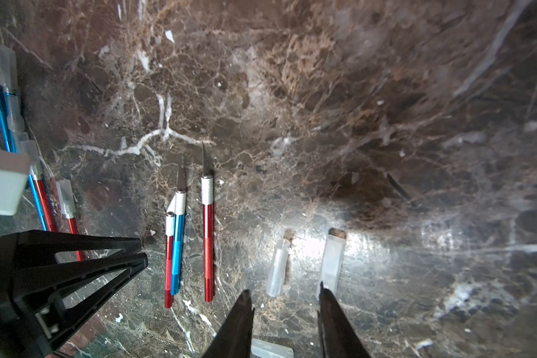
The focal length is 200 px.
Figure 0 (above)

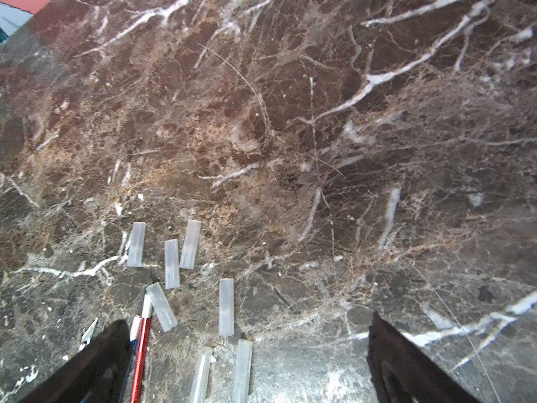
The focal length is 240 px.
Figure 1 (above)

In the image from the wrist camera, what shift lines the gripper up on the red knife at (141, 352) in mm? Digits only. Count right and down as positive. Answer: [-99, 135]
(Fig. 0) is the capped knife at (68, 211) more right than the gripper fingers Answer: nope
